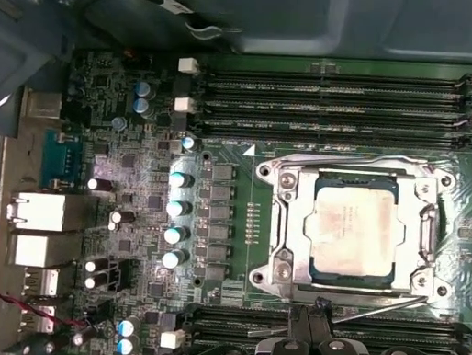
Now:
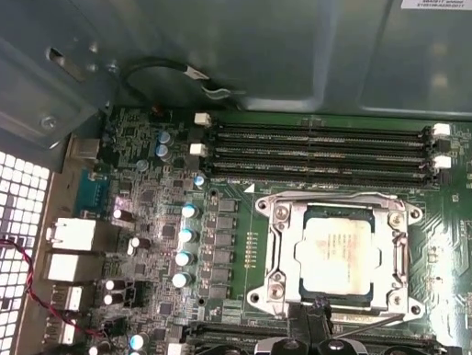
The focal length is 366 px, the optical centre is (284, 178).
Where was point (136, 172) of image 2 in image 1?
[112, 132]
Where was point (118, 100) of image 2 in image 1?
[81, 42]
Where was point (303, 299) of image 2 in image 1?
[314, 280]
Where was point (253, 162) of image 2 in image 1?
[253, 118]
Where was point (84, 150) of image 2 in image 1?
[44, 107]
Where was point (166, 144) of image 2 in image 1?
[146, 98]
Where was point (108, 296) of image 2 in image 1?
[90, 279]
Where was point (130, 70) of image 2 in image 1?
[87, 1]
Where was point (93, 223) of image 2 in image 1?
[61, 198]
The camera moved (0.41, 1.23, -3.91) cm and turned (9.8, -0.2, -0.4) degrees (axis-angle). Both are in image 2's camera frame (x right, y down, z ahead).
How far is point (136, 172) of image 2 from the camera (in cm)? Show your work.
In image 1: (112, 132)
Lens distortion: small
Corrected for the turn = (112, 132) rotated by (-9.8, 0.2, 0.4) degrees = (115, 194)
Shift in y = 194 - 172 = 22 px
Pixels from centre = 194 - 178 = 16 px
Depth = (focal length × move down - pixels from centre × move ahead) / shift = (366 × 1.23 - 16 × (-3.91)) / 22 = (450.18 - (-62.56)) / 22 = 512.74 / 22 = 23.3 cm
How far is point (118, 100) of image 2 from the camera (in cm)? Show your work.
In image 1: (81, 42)
Lens distortion: small
Corrected for the turn = (81, 42) rotated by (-9.8, 0.2, 0.4) degrees = (93, 108)
Shift in x = 93 - 118 = -25 px
Pixels from centre = 93 - 284 = -191 px
Depth = (focal length × move right - pixels from centre × move ahead) / shift = (366 × 0.41 - (-191) × (-3.91)) / (-25) = (150.06 - 746.81) / (-25) = -596.75 / (-25) = 23.9 cm
